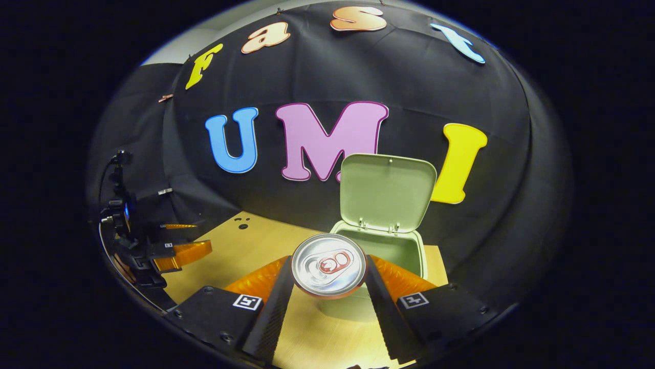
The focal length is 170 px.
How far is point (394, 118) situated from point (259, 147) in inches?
18.79

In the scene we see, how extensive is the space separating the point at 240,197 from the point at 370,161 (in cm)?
74.5

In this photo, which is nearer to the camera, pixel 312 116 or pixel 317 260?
pixel 317 260

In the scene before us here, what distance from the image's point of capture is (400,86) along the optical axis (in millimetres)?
334

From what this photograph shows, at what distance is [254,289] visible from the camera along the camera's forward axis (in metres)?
0.077

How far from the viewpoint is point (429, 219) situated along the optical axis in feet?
1.711

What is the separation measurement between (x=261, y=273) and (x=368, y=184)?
276 mm

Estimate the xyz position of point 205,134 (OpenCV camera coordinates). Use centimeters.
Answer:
(-58.0, -29.7, 56.9)

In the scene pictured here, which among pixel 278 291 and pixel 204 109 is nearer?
pixel 278 291

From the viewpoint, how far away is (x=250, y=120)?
50.0cm

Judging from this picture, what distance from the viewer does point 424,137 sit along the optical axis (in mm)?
382

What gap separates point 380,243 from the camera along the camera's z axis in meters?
0.394

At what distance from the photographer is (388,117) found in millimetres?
390

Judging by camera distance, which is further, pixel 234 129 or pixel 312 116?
pixel 234 129

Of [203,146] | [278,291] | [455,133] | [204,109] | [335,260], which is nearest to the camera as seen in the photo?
[278,291]

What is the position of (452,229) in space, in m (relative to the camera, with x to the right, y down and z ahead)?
(0.503, 0.183, 0.508)

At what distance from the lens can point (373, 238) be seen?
0.386 m

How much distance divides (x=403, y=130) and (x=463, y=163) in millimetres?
226

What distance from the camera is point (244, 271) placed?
1.562ft

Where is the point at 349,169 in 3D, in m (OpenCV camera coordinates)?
(0.042, -0.047, 0.324)

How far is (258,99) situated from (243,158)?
0.273m

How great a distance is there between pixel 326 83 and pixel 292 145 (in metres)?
0.258

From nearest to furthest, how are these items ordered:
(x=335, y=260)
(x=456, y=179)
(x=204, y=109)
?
(x=335, y=260)
(x=456, y=179)
(x=204, y=109)
